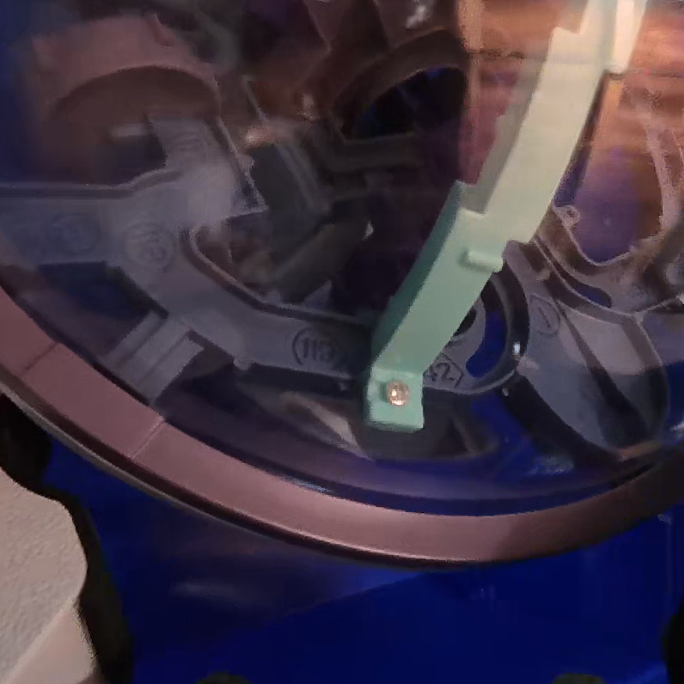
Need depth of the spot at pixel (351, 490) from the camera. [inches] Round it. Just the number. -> 3
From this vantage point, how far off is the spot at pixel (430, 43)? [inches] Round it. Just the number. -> 3
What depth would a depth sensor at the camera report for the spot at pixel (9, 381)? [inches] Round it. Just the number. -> 3
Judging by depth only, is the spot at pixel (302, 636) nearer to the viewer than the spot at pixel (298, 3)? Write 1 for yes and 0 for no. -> 0
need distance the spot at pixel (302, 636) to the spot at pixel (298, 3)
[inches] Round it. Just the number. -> 7
